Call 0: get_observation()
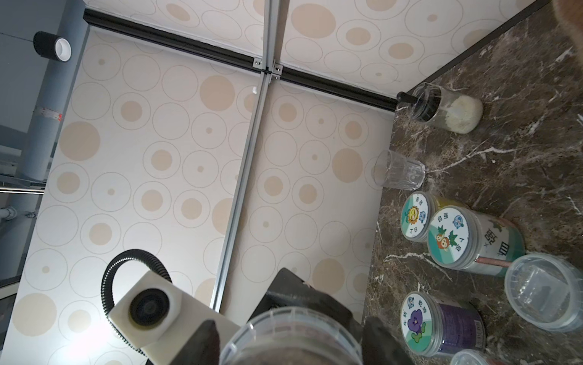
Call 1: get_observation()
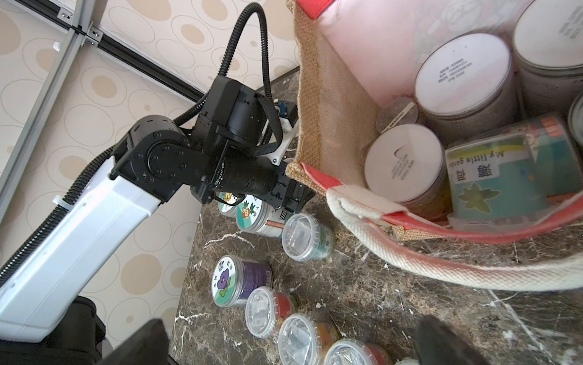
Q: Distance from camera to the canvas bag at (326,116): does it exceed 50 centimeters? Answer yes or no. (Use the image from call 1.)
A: No
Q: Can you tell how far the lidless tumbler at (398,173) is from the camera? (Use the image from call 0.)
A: 57.9 centimeters
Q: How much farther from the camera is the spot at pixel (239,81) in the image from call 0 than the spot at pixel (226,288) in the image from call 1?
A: 34.7 centimeters
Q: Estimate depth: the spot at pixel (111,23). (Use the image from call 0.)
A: 72.3 centimeters
